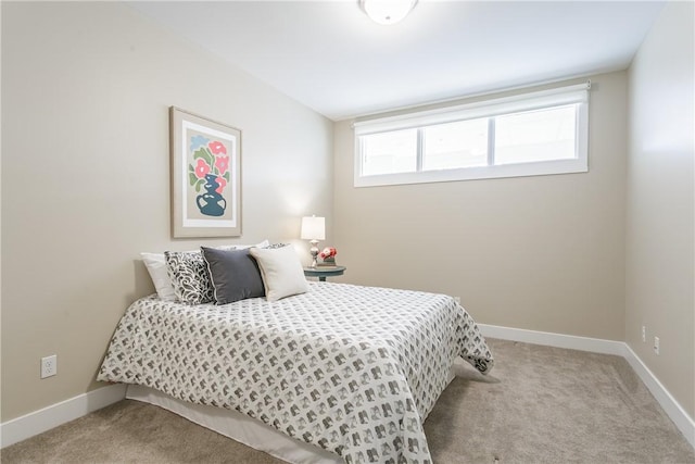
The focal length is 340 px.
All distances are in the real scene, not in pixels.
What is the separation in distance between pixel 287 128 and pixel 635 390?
3.73m

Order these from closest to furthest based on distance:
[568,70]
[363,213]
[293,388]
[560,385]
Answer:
[293,388], [560,385], [568,70], [363,213]

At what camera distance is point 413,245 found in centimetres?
402

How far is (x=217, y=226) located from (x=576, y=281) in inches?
131

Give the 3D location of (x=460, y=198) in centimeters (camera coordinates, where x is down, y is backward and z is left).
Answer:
(-37, -376, -124)

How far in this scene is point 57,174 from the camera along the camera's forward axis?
1.94m

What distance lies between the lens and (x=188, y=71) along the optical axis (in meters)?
2.68

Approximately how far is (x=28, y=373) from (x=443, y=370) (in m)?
2.30

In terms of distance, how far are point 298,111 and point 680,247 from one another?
3472 millimetres

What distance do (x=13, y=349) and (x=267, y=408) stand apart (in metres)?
1.39

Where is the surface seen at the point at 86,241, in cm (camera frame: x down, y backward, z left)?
(6, -207, 157)

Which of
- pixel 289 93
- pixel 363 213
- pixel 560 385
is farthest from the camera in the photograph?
pixel 363 213

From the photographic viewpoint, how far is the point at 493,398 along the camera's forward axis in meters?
2.27

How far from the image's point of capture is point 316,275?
3490 mm

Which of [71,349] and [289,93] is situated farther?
[289,93]

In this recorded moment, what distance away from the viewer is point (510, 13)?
2322 mm

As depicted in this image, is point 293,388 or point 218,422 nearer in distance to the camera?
point 293,388

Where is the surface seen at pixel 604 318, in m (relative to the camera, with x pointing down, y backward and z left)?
(0.80, -3.16, -2.37)

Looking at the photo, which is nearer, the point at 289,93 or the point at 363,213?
the point at 289,93

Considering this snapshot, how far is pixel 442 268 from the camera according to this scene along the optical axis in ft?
12.6

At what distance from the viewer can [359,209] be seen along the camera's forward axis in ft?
14.4

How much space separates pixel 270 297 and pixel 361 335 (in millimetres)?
988

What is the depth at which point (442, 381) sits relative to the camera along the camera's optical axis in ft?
6.62
